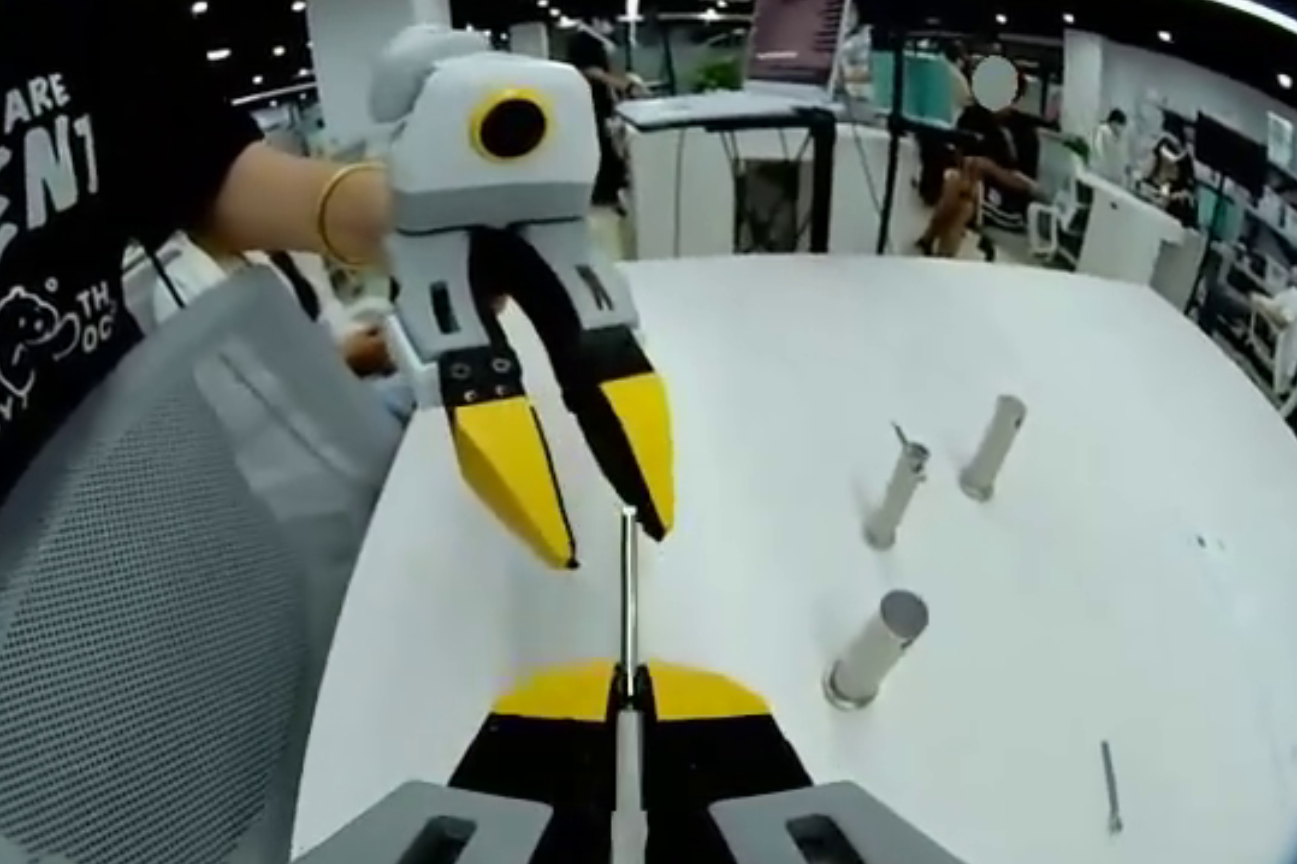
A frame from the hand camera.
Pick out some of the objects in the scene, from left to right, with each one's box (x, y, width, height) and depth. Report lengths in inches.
- white desk: [628, 123, 301, 137], 71.0 in
- silver metal cylinder: [823, 590, 106, 120], 6.3 in
- silver metal cylinder: [864, 438, 67, 111], 8.0 in
- silver metal cylinder: [960, 395, 67, 106], 9.5 in

